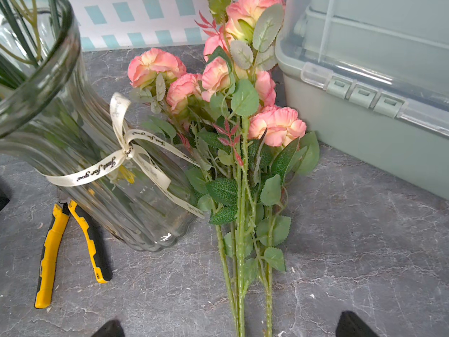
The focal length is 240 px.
Give me a length estimate for the pink bloom at pixel (278, 120). (in mm)
About 64 mm.
For this image, determine the depth of the yellow-handled pliers. (in mm)
About 292 mm.
